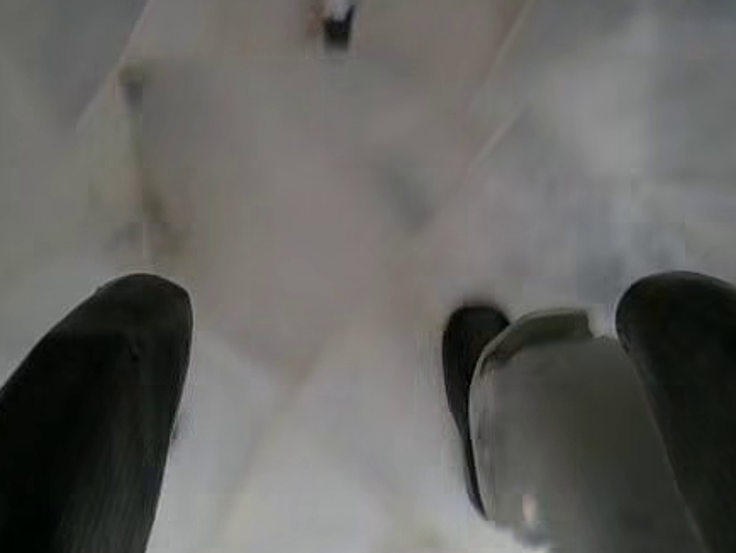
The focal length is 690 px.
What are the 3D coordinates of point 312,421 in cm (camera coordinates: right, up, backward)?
(-5.1, -13.4, -64.3)

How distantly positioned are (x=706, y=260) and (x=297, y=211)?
0.362m

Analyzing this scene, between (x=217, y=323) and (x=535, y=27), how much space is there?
15.25 inches

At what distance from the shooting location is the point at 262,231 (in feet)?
2.055

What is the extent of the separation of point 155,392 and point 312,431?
579 millimetres

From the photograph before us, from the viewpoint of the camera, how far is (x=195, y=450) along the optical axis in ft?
2.156

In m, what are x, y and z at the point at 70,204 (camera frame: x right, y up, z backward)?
(-0.285, 0.069, -0.655)

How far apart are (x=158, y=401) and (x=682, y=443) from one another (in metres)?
0.065

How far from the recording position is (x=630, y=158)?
1.941 feet

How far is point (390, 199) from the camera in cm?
61.3

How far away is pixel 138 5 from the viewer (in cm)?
62.0

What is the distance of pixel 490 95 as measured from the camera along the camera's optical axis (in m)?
0.595

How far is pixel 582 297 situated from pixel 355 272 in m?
0.203

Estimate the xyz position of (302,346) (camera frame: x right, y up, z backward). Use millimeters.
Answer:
(-59, -64, -636)

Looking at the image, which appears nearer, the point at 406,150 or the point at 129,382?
the point at 129,382

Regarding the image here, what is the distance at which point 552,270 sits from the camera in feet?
2.001

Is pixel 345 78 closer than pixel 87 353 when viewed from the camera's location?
No

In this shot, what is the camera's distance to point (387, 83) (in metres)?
0.600

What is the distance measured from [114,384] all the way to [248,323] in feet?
1.882

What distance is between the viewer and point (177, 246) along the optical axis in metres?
0.638

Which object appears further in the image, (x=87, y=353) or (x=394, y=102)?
(x=394, y=102)
